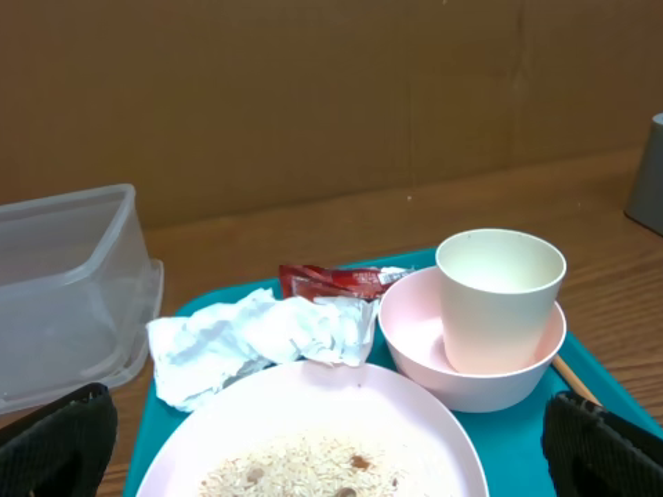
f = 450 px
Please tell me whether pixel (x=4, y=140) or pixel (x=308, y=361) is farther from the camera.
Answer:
Pixel (x=4, y=140)
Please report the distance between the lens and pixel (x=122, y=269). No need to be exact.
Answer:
37 centimeters
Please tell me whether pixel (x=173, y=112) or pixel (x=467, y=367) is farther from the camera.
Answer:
Pixel (x=173, y=112)
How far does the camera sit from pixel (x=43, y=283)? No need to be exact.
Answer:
30 centimeters
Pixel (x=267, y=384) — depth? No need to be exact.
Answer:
30 centimeters
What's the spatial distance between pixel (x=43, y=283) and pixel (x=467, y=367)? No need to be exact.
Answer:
29 centimeters
